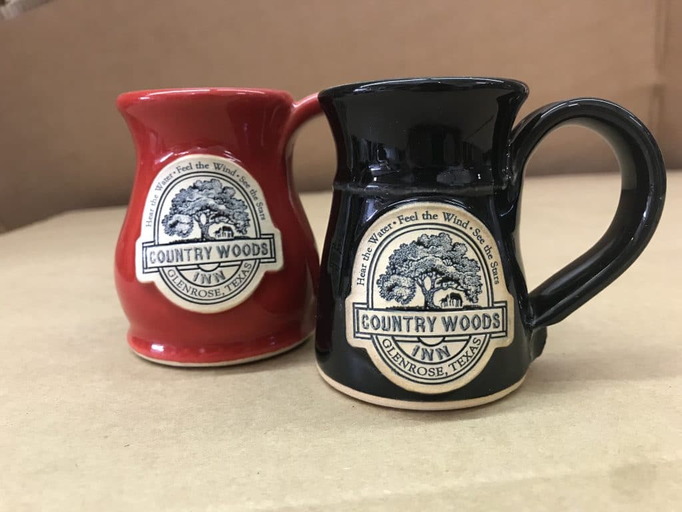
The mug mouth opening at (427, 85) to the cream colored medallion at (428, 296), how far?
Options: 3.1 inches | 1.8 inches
3.1 inches
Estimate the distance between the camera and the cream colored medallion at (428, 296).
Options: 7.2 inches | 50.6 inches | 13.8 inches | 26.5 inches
13.8 inches
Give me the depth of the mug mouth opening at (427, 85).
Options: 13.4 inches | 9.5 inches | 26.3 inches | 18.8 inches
13.4 inches
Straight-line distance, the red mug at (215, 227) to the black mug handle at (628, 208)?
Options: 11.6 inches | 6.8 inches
6.8 inches
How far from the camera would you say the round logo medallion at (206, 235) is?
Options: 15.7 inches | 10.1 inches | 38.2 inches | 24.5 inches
15.7 inches
